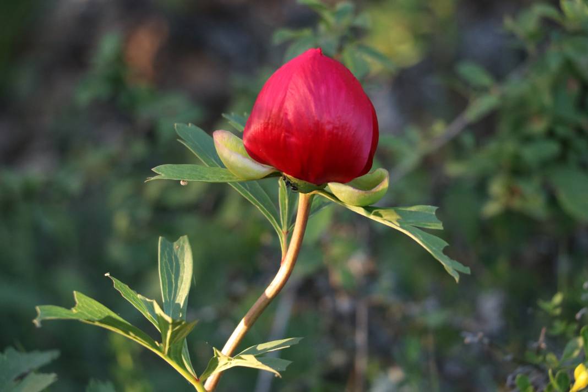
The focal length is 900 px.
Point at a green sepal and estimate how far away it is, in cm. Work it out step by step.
Pixel: (363, 189)
Endpoints: (336, 196), (388, 181)
Size in the image = sqrt((388 - 336)^2 + (196 - 181)^2) = 54 px
Actual size: about 2.1 cm
Depth = focal length * actual size / size in the image = 900 * 2.1 / 54 = 35.0 cm
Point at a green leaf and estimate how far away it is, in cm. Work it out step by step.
Pixel: (411, 228)
Endpoints: (320, 190), (468, 268)
Size in the image = sqrt((468 - 320)^2 + (268 - 190)^2) = 167 px
Actual size: about 6.4 cm
Depth = focal length * actual size / size in the image = 900 * 6.4 / 167 = 34.5 cm
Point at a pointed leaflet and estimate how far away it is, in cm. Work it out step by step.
Pixel: (119, 327)
Endpoints: (36, 306), (190, 364)
Size in the image = sqrt((190 - 36)^2 + (364 - 306)^2) = 165 px
Actual size: about 6.4 cm
Depth = focal length * actual size / size in the image = 900 * 6.4 / 165 = 34.9 cm
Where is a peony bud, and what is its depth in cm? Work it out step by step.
Pixel: (312, 121)
Endpoints: (266, 84), (370, 167)
Size in the image = sqrt((370 - 266)^2 + (167 - 84)^2) = 133 px
Actual size: about 5.1 cm
Depth = focal length * actual size / size in the image = 900 * 5.1 / 133 = 34.5 cm
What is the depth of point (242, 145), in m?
0.362
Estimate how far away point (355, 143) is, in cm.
34.4
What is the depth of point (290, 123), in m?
0.341
